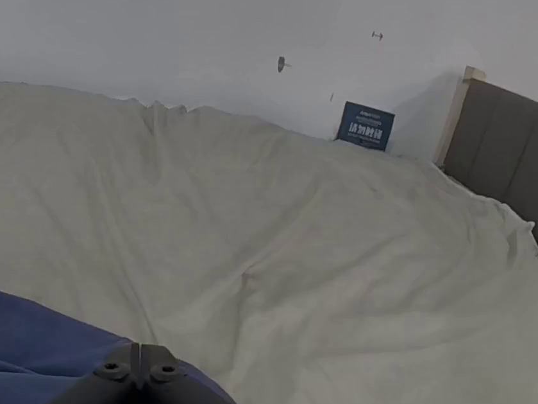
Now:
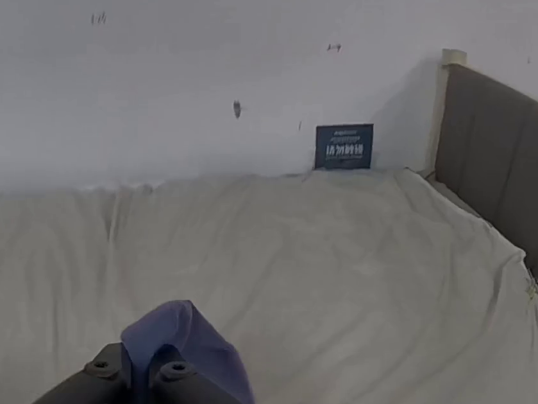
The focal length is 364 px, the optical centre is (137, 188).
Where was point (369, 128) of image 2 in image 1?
[390, 118]
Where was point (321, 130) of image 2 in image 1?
[349, 106]
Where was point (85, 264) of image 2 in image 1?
[126, 140]
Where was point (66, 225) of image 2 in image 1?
[100, 113]
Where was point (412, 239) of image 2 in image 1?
[434, 199]
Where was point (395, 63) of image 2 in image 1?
[425, 66]
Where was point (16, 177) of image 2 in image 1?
[38, 77]
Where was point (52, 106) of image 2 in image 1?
[104, 11]
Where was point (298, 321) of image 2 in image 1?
[353, 221]
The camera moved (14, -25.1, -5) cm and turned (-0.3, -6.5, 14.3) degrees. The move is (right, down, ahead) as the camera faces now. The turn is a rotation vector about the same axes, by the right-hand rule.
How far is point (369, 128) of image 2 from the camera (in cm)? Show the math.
Match in image 1: (390, 118)
Lens distortion: too large to triangulate
Estimated depth ≈ 89.3 cm
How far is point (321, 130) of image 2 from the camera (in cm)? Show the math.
Match in image 1: (349, 106)
Lens distortion: too large to triangulate
Estimated depth ≈ 92.9 cm
